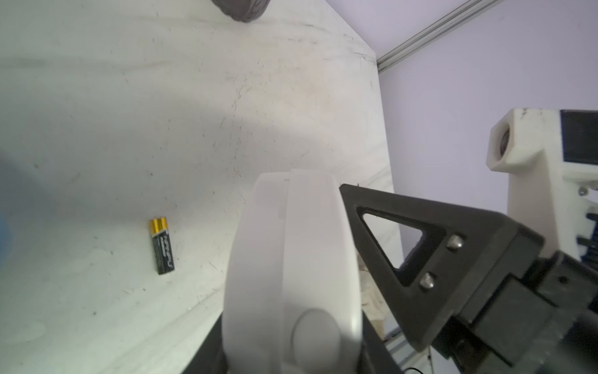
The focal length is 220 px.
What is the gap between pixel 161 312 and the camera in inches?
8.21

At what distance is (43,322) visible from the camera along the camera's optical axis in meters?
0.159

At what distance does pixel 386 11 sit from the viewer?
0.593m

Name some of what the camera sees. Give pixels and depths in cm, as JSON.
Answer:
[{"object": "white alarm clock", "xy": [300, 294], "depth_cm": 6.2}]

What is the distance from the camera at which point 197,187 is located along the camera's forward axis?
250 millimetres

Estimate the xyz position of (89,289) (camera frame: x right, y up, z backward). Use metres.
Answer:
(-0.169, -0.077, -0.177)

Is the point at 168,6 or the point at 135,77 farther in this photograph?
the point at 168,6

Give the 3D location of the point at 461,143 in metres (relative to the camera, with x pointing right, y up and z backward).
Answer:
(0.417, 0.105, -0.581)

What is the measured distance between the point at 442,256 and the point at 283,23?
1.468ft

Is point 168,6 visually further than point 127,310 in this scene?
Yes

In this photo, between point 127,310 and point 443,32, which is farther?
point 443,32

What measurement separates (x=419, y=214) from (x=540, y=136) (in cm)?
8.0

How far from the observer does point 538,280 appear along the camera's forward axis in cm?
9.3

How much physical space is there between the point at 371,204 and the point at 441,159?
1.936 feet

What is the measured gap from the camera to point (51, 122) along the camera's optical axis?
0.176 meters

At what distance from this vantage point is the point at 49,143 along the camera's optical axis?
0.173 meters

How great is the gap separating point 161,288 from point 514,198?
28.6 cm

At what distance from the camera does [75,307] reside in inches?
6.72
